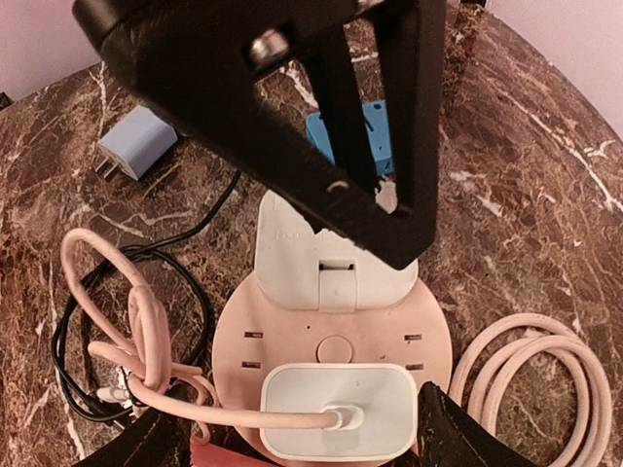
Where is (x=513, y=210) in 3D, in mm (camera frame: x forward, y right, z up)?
(190, 139, 16)

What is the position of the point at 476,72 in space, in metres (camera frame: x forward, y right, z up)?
(0.264, 0.167, 0.155)

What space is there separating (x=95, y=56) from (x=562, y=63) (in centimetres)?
58.0

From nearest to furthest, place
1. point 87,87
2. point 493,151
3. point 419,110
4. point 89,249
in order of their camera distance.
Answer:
point 419,110
point 89,249
point 493,151
point 87,87

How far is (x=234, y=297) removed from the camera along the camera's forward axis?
14.0 cm

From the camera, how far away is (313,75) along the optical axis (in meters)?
0.097

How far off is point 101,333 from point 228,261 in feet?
0.284

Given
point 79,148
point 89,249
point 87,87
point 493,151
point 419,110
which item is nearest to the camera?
point 419,110

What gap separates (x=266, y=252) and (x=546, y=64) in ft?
1.299

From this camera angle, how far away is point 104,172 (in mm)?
218

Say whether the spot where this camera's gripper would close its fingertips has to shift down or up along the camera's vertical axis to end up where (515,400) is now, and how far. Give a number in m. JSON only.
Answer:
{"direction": "down", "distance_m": 0.035}

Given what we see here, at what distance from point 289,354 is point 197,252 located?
87 millimetres

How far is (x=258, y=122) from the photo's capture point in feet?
0.163

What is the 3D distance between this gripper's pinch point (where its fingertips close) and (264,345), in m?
0.040

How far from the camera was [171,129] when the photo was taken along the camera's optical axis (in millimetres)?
212

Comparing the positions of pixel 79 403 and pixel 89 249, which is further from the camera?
pixel 89 249

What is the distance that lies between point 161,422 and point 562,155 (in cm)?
31.1

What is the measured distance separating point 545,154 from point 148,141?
298mm

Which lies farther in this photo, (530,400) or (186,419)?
(530,400)

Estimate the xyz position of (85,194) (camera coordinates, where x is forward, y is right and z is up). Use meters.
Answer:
(0.210, -0.161, 0.030)

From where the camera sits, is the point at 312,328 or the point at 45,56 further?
the point at 45,56

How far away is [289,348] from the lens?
128mm

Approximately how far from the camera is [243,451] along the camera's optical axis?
132 mm

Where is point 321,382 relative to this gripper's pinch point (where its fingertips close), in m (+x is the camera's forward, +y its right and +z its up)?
(-0.010, 0.005, 0.012)

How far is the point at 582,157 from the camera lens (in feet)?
0.699

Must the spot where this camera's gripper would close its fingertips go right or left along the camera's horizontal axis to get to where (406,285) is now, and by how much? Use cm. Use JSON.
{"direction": "right", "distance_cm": 4.0}

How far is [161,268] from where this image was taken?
18.0 cm
